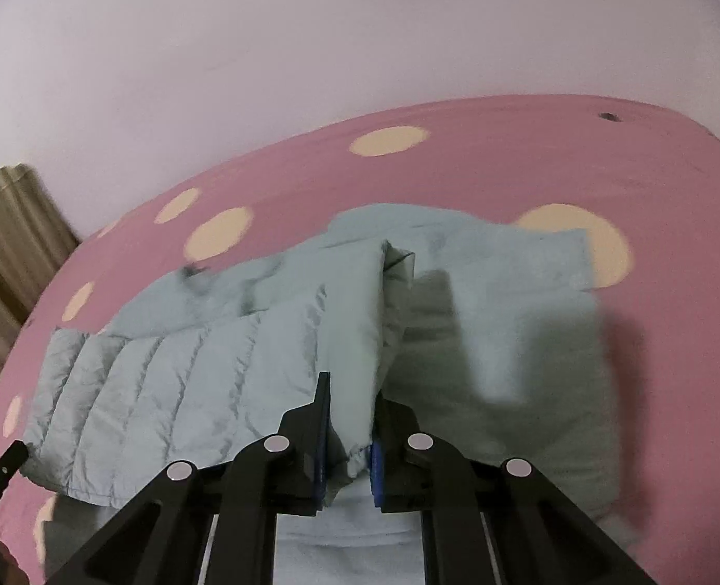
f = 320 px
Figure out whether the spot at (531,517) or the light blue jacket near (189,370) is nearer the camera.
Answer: The spot at (531,517)
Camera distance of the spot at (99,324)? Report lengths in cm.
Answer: 35.1 cm
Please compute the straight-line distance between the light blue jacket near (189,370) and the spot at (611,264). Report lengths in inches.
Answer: 13.5 in
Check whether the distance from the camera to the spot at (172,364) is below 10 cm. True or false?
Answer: False
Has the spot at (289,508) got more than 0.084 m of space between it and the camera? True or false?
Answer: False
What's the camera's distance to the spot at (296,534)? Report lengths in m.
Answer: 0.130 m
